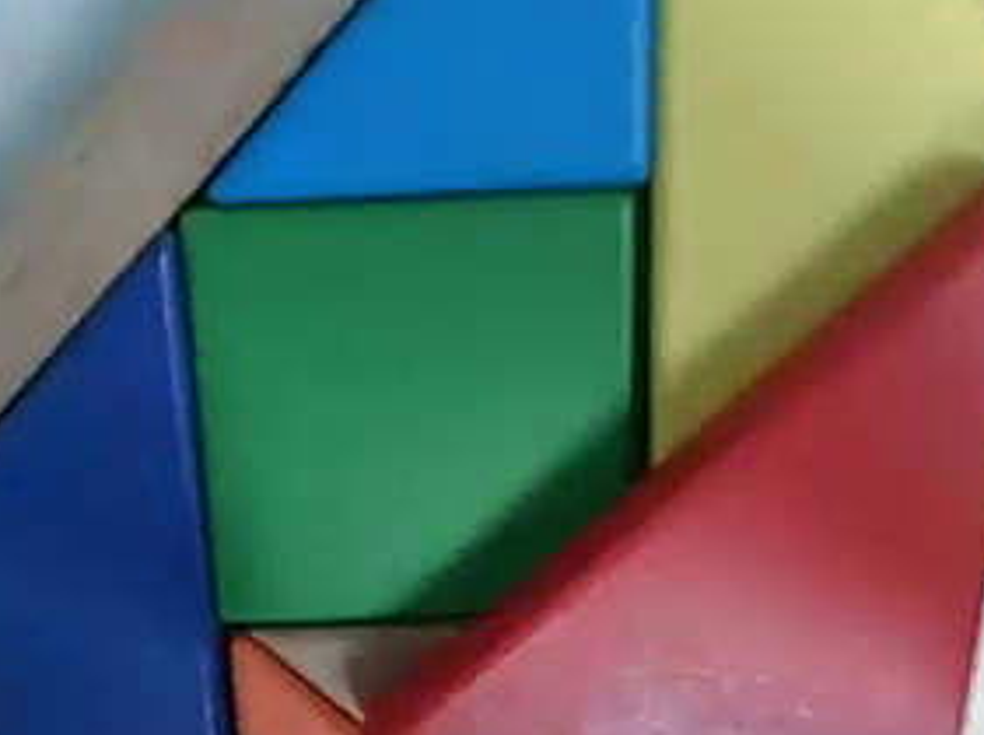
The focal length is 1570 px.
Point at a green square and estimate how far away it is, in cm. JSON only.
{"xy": [414, 362], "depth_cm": 12.7}
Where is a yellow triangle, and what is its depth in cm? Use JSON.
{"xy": [849, 82], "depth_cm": 11.8}
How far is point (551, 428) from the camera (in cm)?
12.9
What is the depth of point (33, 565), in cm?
13.5
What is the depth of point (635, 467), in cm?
13.0
